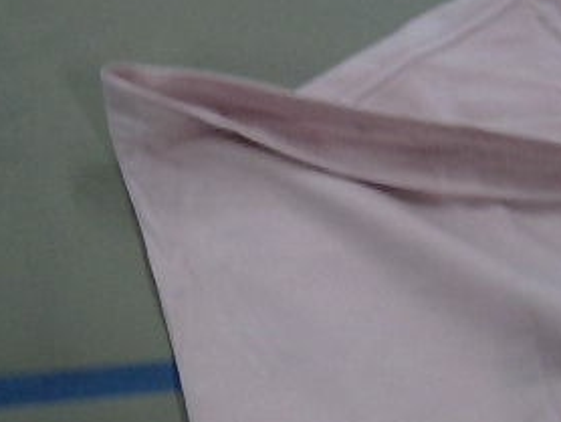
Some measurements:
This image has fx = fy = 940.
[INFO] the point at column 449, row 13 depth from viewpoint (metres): 0.324
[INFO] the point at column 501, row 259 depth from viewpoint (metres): 0.295
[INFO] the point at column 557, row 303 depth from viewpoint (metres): 0.290
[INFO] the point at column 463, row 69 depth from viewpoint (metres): 0.316
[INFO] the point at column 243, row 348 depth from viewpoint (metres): 0.282
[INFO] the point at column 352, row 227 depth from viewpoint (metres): 0.297
